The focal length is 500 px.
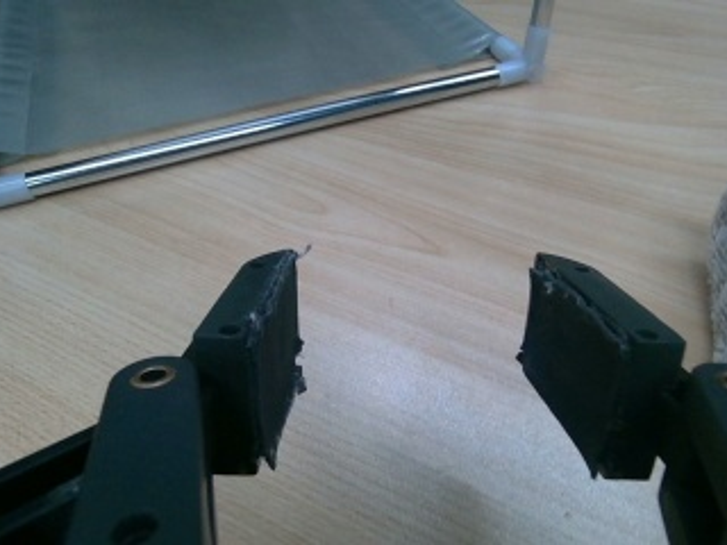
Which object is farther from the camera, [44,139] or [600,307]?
[44,139]

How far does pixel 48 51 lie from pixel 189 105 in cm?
11.6

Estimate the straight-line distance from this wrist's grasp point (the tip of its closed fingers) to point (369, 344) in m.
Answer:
0.046

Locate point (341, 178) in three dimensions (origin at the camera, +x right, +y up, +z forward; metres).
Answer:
(-0.009, 0.039, 0.207)

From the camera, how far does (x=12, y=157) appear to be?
0.722 feet

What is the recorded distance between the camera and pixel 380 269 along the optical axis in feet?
0.571

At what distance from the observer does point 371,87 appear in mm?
256

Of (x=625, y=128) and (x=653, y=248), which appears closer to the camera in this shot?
(x=653, y=248)

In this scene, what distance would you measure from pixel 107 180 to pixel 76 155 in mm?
26

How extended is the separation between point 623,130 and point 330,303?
16.4 cm

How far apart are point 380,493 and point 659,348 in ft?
0.270

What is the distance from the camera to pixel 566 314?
83 mm

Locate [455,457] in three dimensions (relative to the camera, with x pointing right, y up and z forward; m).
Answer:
(0.025, -0.049, 0.131)

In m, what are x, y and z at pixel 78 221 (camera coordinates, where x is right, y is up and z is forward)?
(-0.111, 0.020, 0.194)

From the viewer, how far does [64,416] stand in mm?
141

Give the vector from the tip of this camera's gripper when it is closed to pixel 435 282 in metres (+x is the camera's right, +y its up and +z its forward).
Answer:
(0.014, 0.003, 0.057)

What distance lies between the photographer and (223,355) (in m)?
0.070

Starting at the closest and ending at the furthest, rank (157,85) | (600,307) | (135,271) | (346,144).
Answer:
1. (600,307)
2. (135,271)
3. (346,144)
4. (157,85)

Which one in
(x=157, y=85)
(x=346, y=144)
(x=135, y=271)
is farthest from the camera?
(x=157, y=85)

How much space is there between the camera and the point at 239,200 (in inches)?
7.86

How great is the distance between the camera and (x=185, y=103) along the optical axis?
0.249 meters

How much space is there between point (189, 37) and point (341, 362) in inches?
9.66

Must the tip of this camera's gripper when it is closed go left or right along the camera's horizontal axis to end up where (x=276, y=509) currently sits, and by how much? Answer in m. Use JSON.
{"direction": "left", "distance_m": 0.033}

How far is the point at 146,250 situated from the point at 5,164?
0.094m

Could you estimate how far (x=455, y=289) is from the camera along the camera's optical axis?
0.167 m

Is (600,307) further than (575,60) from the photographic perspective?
No

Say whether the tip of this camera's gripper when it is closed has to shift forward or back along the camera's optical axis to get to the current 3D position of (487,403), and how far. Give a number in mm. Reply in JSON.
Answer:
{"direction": "forward", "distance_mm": 28}
